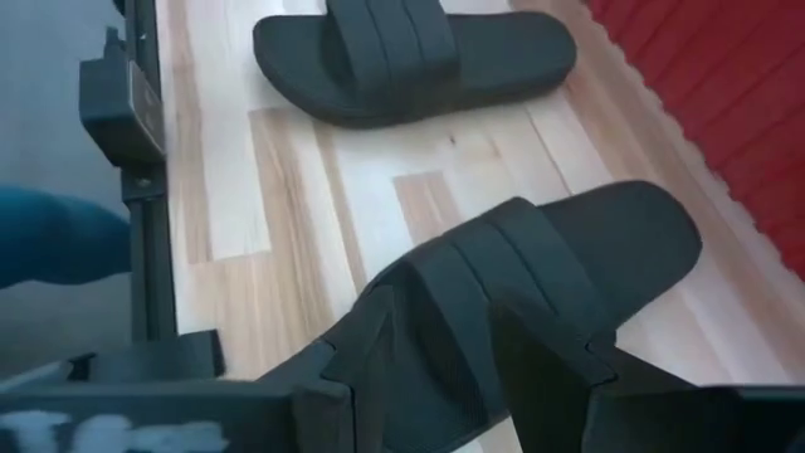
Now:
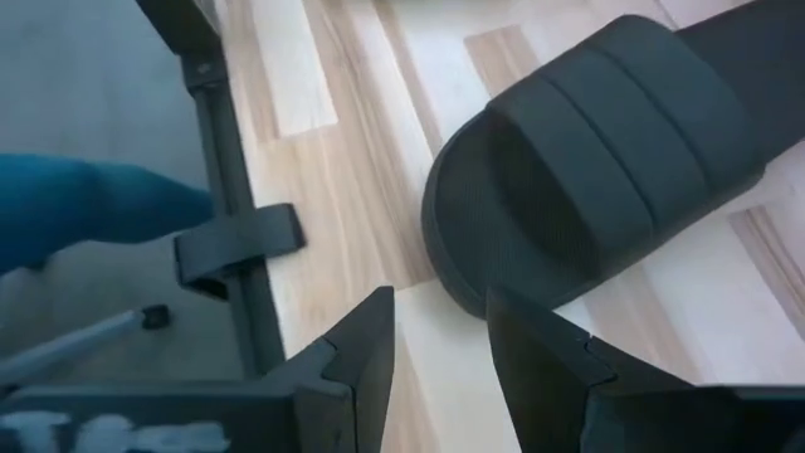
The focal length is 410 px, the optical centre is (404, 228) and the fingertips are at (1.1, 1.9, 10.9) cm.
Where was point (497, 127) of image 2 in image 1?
[411, 280]
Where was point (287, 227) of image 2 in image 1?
[208, 354]
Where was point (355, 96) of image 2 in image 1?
[289, 224]
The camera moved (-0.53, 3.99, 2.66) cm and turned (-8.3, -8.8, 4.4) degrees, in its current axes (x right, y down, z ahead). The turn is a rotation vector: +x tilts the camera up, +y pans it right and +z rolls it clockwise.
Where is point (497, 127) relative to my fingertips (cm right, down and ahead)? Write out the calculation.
Same point in image 1: (411, 280)
Lens distortion: small
Without the rotation = (411, 280) rotated by (8.3, 8.8, -4.4) degrees = (476, 217)
Disparity in y = 217 - 127 = 90 px
Pixels from centre = 217 - 228 = -11 px
Depth = (focal length * move down - pixels from centre * move ahead) / disparity = (410 * 3.99 - (-11) * 2.66) / 90 = (1635.9 - (-29.26)) / 90 = 1665.16 / 90 = 18.5 cm
Right of the camera = (x - centre x) * depth / focal length = (497 - 404) * 18.5 / 410 = 4.2 cm
Down from the camera = (y - centre y) * depth / focal length = (127 - 228) * 18.5 / 410 = -4.6 cm
From the fingertips = (right, down, depth) - fingertips = (4.2, -4.6, 18.5) - (1.1, 1.9, 10.9) = (3.1, -6.5, 7.6) cm
Would closing now pinch that exact spot? no
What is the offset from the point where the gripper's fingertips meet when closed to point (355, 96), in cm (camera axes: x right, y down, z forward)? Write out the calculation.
Same point in image 1: (289, 224)
Lens distortion: small
Without the rotation = (289, 224) rotated by (8.3, 8.8, -4.4) degrees = (352, 171)
Disparity in y = 171 - 96 = 75 px
Pixels from centre = 171 - 228 = -57 px
Depth = (focal length * move down - pixels from centre * move ahead) / disparity = (410 * 3.99 - (-57) * 2.66) / 75 = (1635.9 - (-151.62)) / 75 = 1787.52 / 75 = 23.8 cm
Right of the camera = (x - centre x) * depth / focal length = (355 - 404) * 23.8 / 410 = -2.8 cm
Down from the camera = (y - centre y) * depth / focal length = (96 - 228) * 23.8 / 410 = -7.7 cm
From the fingertips = (right, down, depth) - fingertips = (-2.8, -7.7, 23.8) - (1.1, 1.9, 10.9) = (-3.9, -9.6, 12.9) cm
Would closing now pinch that exact spot? no
